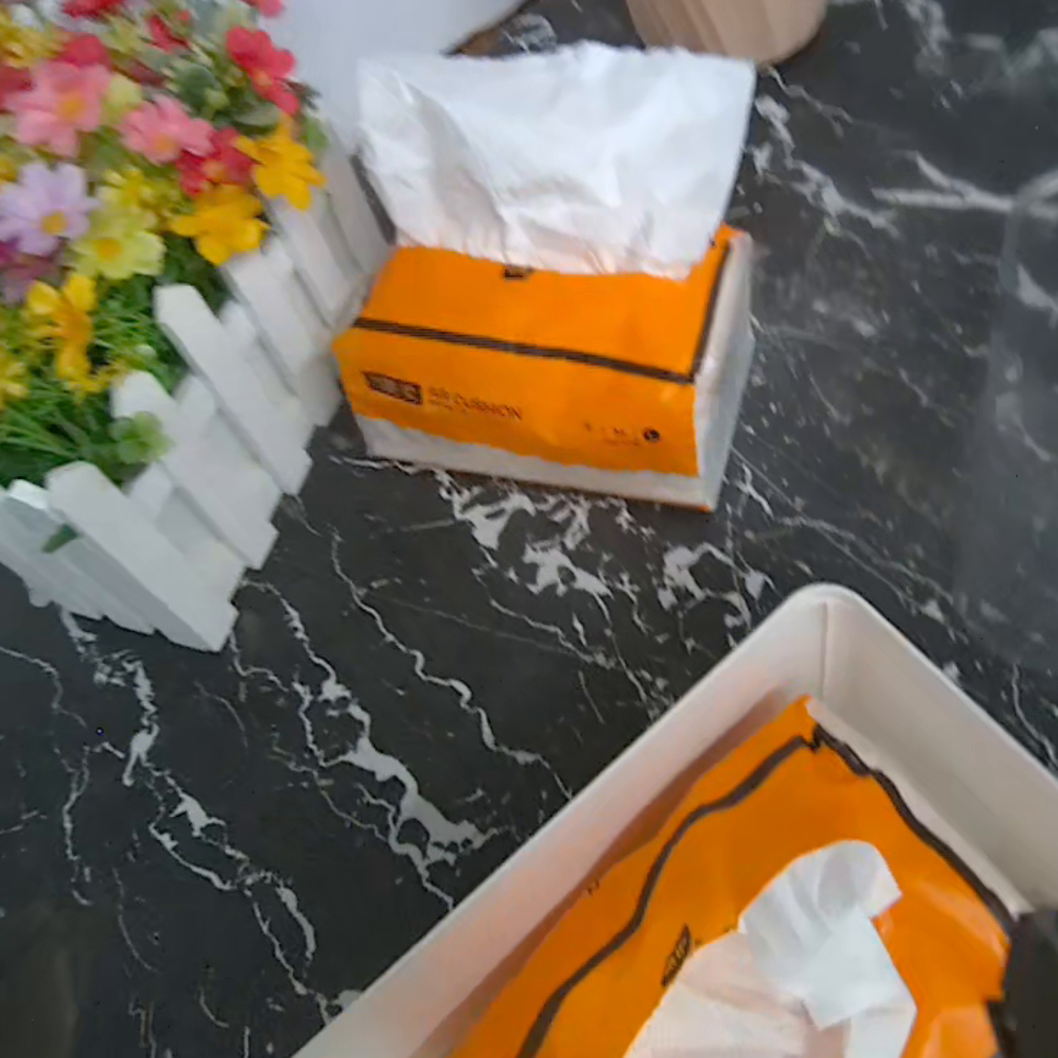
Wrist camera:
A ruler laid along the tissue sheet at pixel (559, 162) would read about 13.9cm.
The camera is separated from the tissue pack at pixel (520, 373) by 36.4cm.
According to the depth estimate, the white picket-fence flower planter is 35.8cm from the camera.
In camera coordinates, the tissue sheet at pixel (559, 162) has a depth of 35.3cm.
